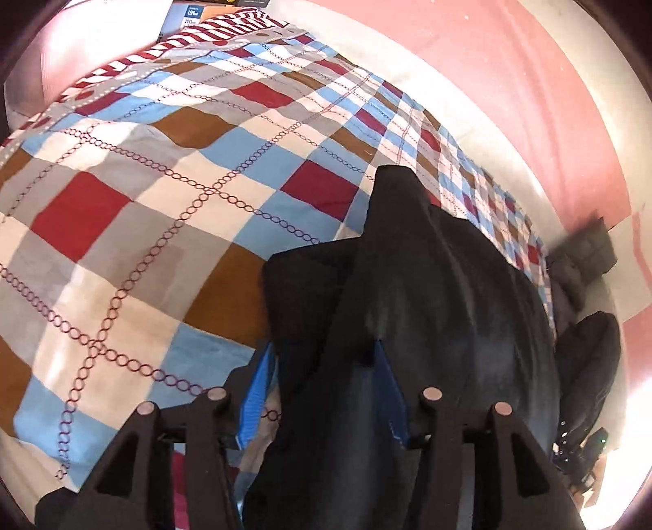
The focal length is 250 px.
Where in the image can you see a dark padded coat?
(587, 367)

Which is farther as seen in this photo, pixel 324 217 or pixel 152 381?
pixel 324 217

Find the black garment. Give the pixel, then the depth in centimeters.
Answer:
(428, 285), 15.9 centimeters

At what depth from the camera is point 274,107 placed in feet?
0.913

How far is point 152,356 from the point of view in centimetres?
11.5

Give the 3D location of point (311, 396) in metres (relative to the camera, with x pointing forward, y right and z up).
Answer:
(0.120, -0.005, -0.060)

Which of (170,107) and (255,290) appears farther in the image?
(170,107)

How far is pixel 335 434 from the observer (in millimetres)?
103

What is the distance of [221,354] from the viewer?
0.453 ft

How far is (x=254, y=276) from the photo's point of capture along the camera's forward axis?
0.568 feet

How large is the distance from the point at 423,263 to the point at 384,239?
3.2cm

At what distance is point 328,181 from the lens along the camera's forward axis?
0.871ft

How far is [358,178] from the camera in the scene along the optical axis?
30.0cm

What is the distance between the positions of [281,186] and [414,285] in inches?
6.04

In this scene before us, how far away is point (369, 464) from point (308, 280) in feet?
0.403

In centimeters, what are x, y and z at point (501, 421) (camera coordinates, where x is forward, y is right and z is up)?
(5.6, 5.8, -4.6)

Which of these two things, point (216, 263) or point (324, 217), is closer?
point (216, 263)

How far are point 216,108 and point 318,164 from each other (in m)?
0.144

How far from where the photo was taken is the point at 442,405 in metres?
0.067
